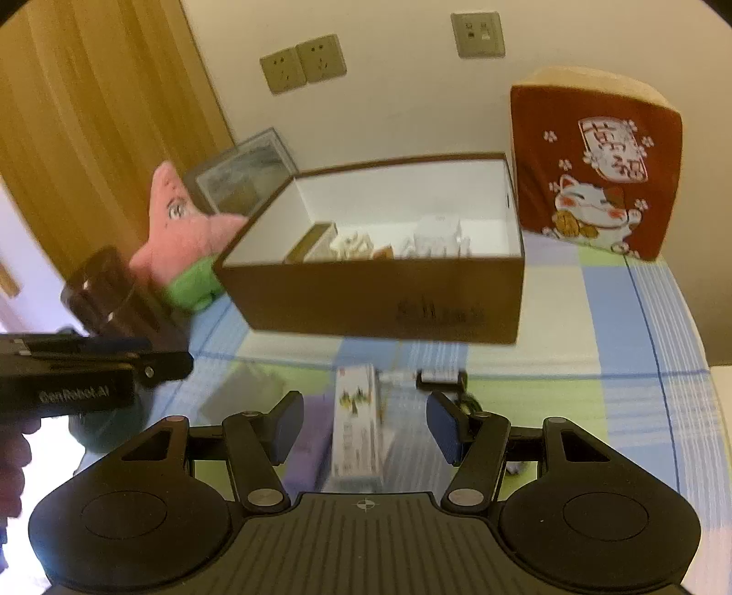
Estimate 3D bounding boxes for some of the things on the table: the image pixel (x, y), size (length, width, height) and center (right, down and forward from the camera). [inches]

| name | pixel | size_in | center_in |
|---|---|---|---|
| white rectangular box | [356, 454] | [5.0, 1.6, 1.5] | [-0.2, 4.6, 11.7] |

